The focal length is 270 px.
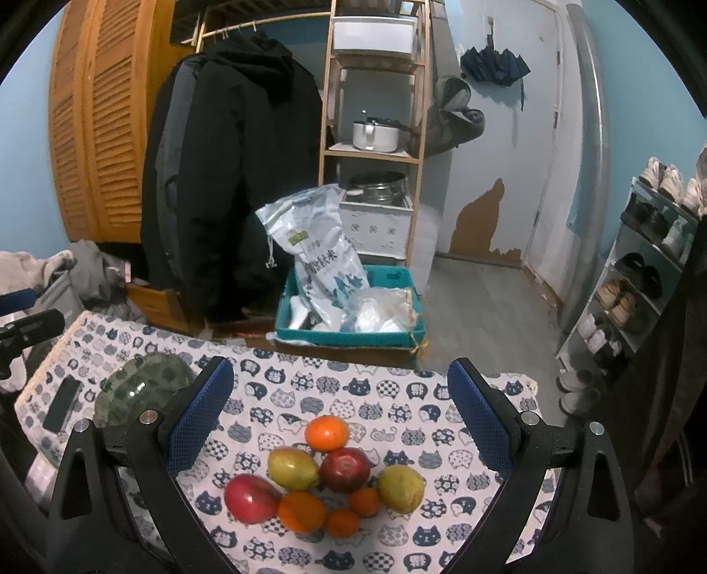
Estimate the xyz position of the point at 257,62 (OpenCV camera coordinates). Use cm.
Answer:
(-22.3, -59.2, 51.5)

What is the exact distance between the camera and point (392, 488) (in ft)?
0.900

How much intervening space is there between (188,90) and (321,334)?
2.363ft

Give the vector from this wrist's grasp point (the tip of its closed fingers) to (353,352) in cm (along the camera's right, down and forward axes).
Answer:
(2.6, 11.9, 49.6)

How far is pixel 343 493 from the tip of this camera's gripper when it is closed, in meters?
0.318

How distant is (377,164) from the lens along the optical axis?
948 mm

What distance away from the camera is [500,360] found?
985 millimetres

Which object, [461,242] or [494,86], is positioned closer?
[494,86]

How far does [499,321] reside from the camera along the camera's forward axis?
1.192m

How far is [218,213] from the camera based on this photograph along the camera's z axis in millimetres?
590

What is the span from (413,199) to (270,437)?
70.5cm

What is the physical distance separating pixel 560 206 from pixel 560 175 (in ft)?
0.630

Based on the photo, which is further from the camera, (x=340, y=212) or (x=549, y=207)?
(x=549, y=207)

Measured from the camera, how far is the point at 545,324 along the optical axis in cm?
116.1

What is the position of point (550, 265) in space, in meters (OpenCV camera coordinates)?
(1.323, -0.130, 1.354)

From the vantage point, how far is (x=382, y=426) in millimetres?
407

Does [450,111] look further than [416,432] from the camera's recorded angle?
Yes

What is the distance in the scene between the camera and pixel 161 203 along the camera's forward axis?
1.915 feet

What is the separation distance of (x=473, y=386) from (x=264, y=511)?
311mm

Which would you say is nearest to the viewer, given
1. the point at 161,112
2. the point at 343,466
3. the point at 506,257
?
the point at 343,466

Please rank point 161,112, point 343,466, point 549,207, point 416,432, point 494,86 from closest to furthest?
point 343,466 < point 416,432 < point 161,112 < point 494,86 < point 549,207

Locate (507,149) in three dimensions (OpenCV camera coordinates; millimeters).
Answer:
(971, -795, 1235)

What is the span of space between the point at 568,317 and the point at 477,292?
562 mm

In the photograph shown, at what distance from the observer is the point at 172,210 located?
59.2 cm

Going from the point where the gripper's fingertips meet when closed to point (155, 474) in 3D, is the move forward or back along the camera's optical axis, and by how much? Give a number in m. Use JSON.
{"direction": "back", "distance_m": 0.085}

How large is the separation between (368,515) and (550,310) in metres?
1.559

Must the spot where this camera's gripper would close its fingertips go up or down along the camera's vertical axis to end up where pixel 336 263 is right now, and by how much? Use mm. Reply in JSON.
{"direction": "up", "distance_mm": 93}
